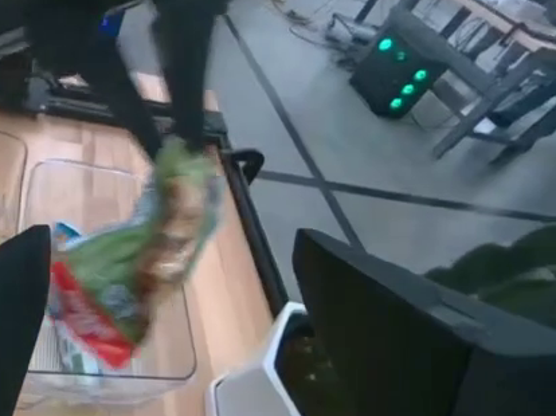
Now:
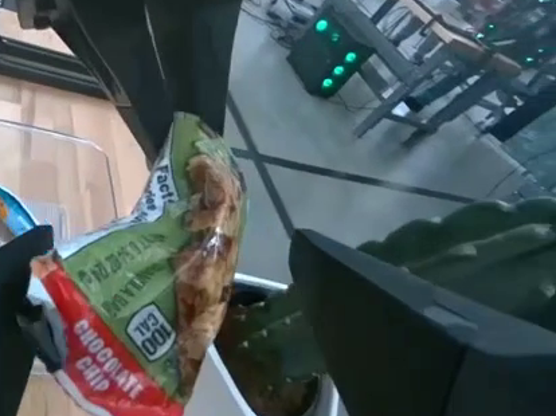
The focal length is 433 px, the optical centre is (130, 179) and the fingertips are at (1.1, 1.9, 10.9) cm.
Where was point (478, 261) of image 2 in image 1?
[555, 285]
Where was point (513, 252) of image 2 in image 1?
out of view
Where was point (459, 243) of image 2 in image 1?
[534, 267]
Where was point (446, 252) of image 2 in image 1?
[518, 277]
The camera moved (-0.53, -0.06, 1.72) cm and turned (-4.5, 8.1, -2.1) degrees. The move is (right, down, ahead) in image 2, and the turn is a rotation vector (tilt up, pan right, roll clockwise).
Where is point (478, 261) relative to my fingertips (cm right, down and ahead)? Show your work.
In image 1: (555, 285)
Lens distortion: small
Corrected for the turn = (555, 285) rotated by (4.5, -8.1, 2.1) degrees = (441, 252)
Shift in x = 441 - 478 = -37 px
Pixels from centre = 441 - 130 = 311 px
Depth = (focal length · move right - pixels from centre · move ahead) / shift = (433 · (-0.53) - 311 · 1.72) / (-37) = (-229.49 - 534.92) / (-37) = -764.41 / (-37) = 20.7 cm
Right of the camera ≈ 16.9 cm
Down from the camera ≈ 4.0 cm
Offset = (right, down, depth) - fingertips = (16.9, 4.0, 20.7) - (1.1, 1.9, 10.9) = (15.8, 2.1, 9.8) cm
Between the fingers? no
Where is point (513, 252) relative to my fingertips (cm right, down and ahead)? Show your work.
In image 1: out of view, so can't triangulate
Depth ≈ 19.7 cm
Right of the camera ≈ 17.7 cm
Down from the camera ≈ 3.4 cm
Offset = (right, down, depth) - fingertips = (17.7, 3.4, 19.7) - (1.1, 1.9, 10.9) = (16.6, 1.5, 8.8) cm
Between the fingers? no
